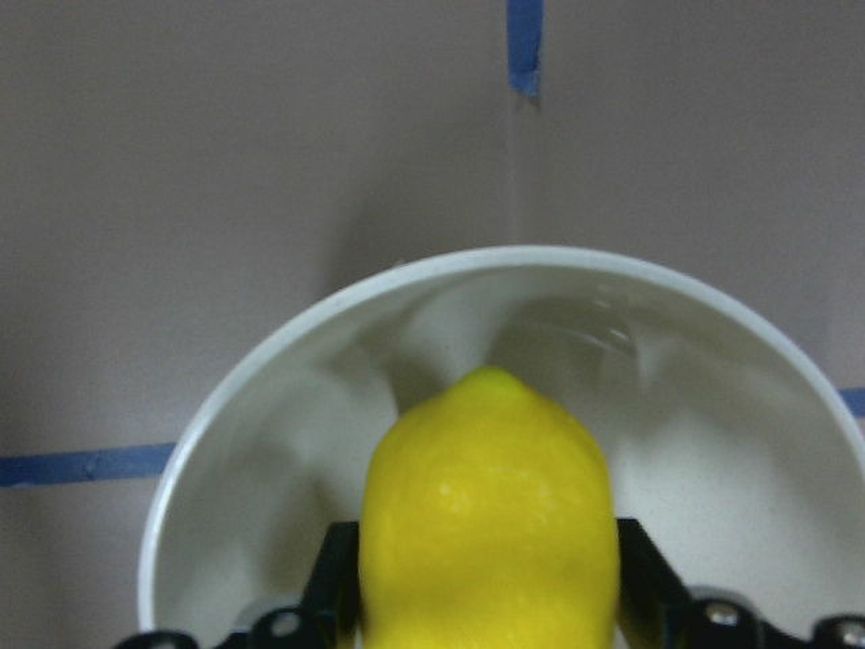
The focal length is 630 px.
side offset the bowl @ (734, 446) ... Right 3.1 inches
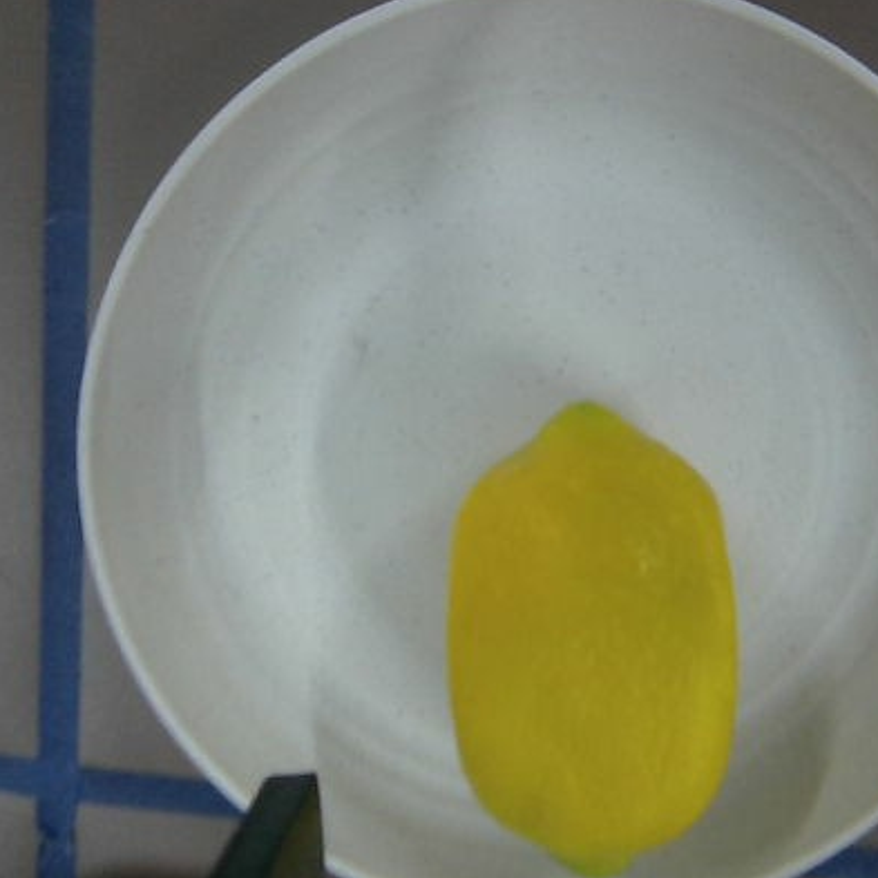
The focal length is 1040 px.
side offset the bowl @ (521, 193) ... Left 0.7 inches
